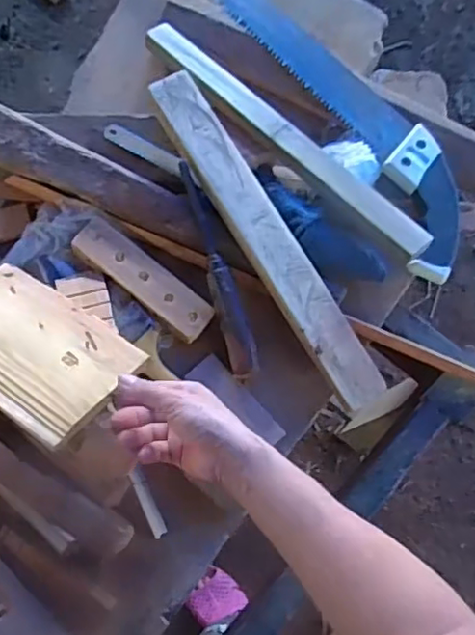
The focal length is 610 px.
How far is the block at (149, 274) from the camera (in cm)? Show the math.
Opposite edges: (81, 230), (205, 329)
Physical size: about 16.7 cm
Size in the image = sqrt((205 - 81)^2 + (329 - 230)^2) = 159 px
Depth = focal length * physical size / size in the image = 610 * 16.7 / 159 = 64.1 cm
